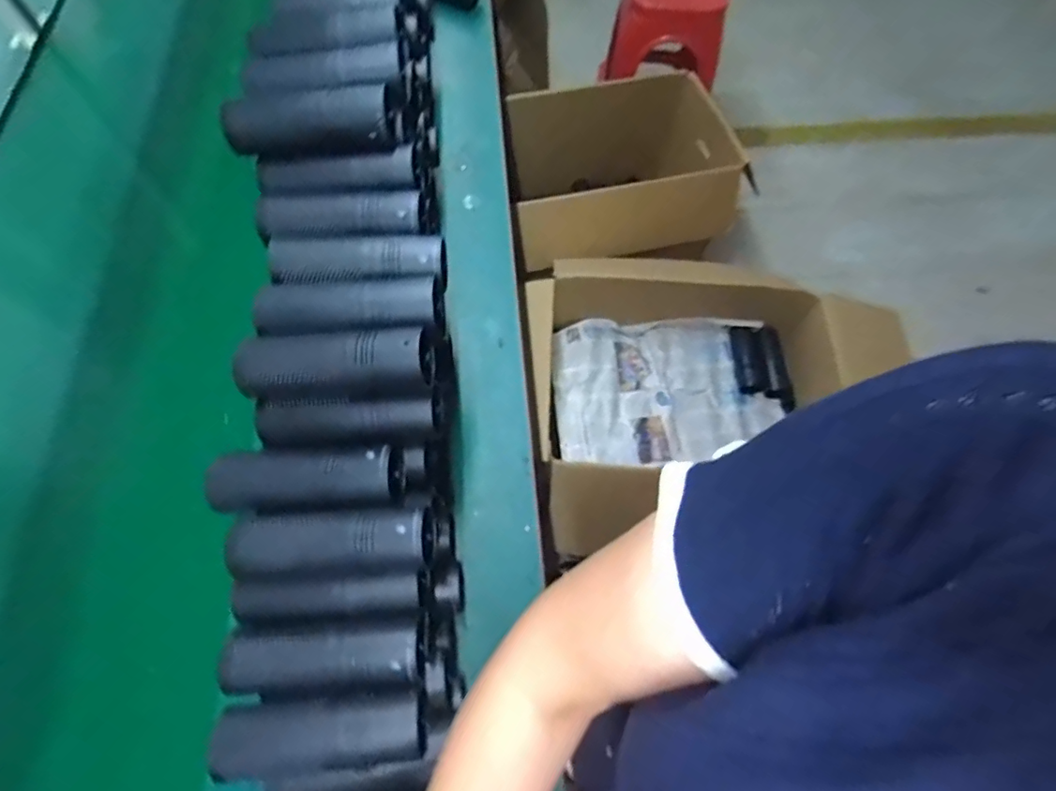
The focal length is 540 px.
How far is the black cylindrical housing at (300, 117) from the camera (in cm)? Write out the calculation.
Opposite edges: (224, 132), (399, 116)
True size ≈ 17.8 cm
Apparent size = √((399 − 224)² + (132 − 116)²) = 176 px
Depth = focal length × true size ÷ apparent size = 540 × 17.8 ÷ 176 = 54.6 cm
